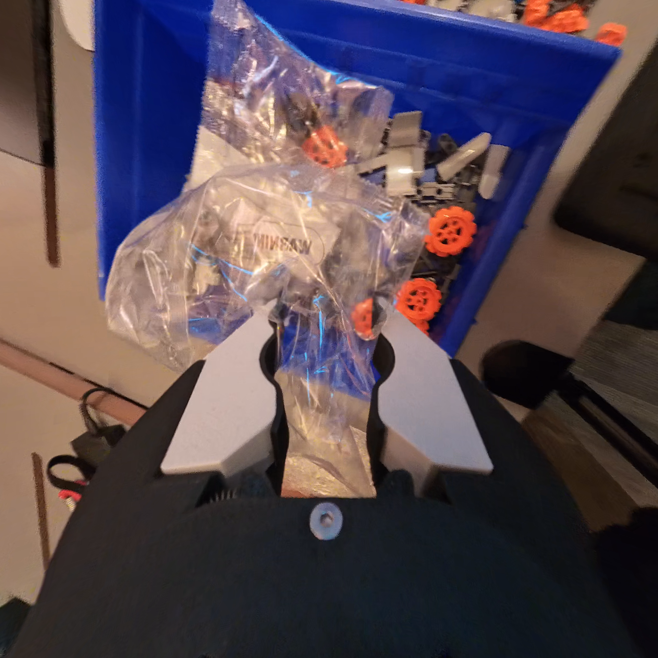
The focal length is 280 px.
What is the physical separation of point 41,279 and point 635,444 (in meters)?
0.704

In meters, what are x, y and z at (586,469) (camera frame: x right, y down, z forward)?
(0.408, 0.223, 0.438)

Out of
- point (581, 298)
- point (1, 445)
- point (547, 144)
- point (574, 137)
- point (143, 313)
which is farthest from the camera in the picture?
point (1, 445)

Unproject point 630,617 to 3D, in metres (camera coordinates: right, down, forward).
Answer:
(0.272, 0.260, 0.249)

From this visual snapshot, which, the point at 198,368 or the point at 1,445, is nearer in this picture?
the point at 198,368

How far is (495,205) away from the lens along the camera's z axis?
0.211 meters

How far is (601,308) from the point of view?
238 millimetres

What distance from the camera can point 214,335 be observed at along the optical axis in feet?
0.440

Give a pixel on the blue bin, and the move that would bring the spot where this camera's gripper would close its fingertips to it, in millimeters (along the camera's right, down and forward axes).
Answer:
(462, 82), offset (79, -130, 11)

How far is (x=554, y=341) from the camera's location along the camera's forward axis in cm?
25.4

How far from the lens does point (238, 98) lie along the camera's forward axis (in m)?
0.151

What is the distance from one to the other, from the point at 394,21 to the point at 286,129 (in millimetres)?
72

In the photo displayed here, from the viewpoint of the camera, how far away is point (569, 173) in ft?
0.707

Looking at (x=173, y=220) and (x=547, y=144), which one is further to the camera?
(x=547, y=144)

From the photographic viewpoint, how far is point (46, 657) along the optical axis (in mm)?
37

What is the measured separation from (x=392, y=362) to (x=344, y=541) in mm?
55

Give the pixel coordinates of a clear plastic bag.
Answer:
[249,256]

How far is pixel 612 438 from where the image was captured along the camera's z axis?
0.269m

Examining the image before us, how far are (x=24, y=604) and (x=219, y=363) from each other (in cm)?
110.7
